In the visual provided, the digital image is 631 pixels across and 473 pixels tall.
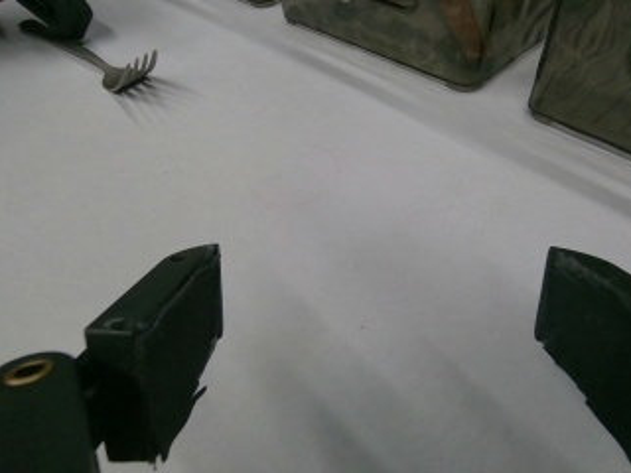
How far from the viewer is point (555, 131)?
180 millimetres

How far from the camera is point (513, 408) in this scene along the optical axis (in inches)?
4.43

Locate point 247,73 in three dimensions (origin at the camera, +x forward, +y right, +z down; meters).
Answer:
(0.245, -0.038, -0.092)

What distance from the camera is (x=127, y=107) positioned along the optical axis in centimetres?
23.8

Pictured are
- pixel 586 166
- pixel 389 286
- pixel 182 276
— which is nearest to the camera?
pixel 182 276

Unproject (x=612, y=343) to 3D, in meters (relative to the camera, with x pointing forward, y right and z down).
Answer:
(0.072, 0.052, 0.019)

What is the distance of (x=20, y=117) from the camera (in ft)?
0.81

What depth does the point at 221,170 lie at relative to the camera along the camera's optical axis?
0.635ft

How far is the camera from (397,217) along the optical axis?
0.16 meters

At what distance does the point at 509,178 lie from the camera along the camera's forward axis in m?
0.17

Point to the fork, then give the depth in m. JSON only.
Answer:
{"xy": [123, 73], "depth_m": 0.257}

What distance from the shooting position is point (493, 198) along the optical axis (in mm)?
161

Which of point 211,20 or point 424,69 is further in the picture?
point 211,20

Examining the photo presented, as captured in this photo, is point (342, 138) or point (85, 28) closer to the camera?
point (342, 138)

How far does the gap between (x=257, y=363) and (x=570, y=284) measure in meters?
0.09

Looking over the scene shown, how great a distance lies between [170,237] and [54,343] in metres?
0.05

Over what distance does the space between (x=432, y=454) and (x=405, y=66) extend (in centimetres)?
18.9

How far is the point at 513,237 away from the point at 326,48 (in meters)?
0.17
